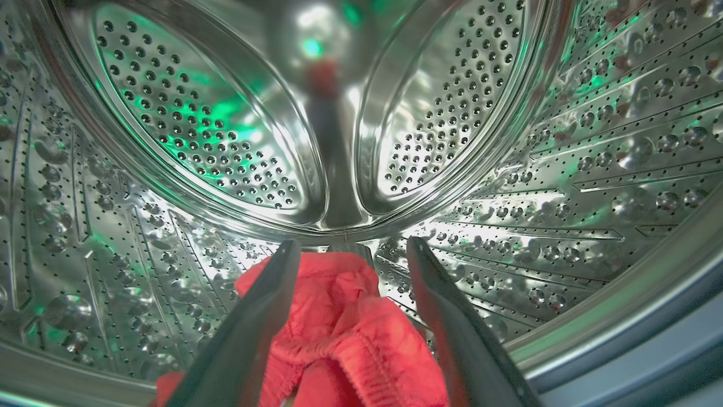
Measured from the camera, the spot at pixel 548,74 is 282 mm away.
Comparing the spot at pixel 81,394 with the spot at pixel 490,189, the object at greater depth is the spot at pixel 490,189.
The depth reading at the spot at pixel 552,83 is 284 mm.
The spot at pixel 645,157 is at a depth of 205 mm.
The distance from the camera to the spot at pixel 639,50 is 210 mm.
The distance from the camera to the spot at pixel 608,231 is 212 mm.
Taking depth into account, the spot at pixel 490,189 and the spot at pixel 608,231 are 126 mm apart.
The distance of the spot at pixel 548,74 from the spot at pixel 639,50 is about 79 mm.
